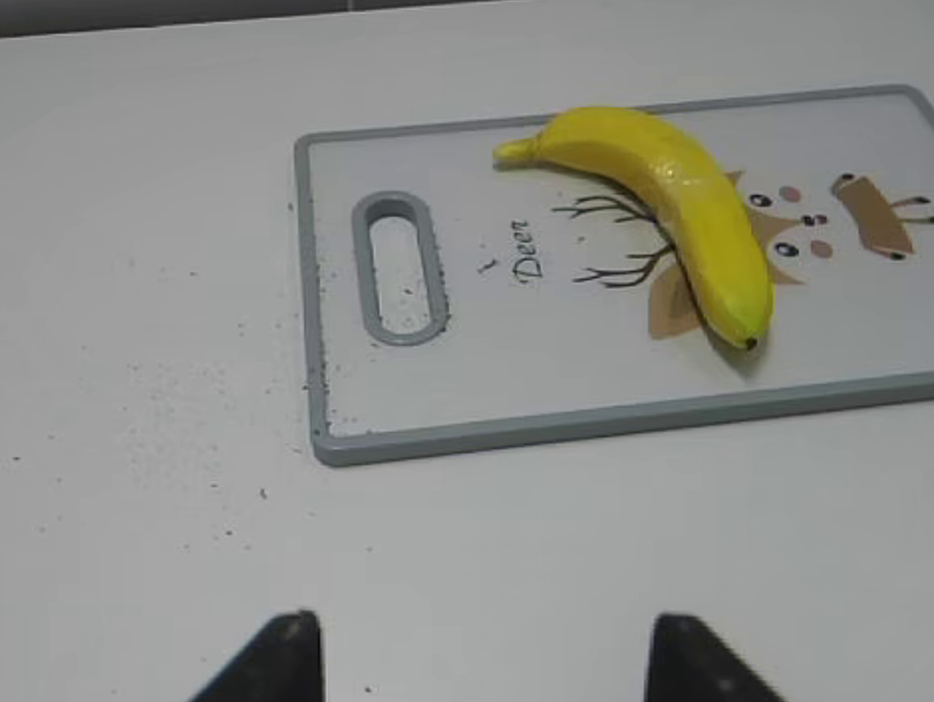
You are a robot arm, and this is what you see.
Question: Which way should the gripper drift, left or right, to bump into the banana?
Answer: right

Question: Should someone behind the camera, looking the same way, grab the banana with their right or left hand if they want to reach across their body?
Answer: left

